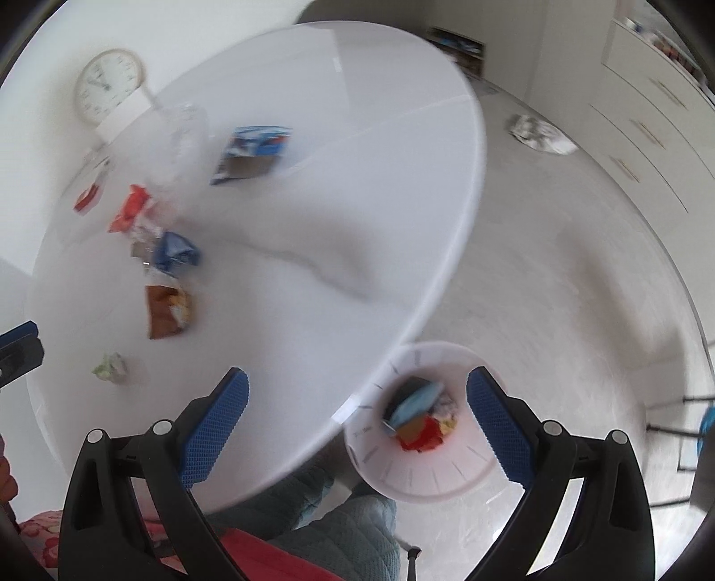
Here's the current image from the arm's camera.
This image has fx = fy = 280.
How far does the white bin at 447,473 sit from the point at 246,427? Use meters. approx 0.368 m
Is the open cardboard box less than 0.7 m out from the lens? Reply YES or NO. I can't see the open cardboard box here.
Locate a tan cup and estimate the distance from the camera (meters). I can't answer that: there isn't a tan cup in the photo.
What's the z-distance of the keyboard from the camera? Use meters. No keyboard in view, so I can't say.
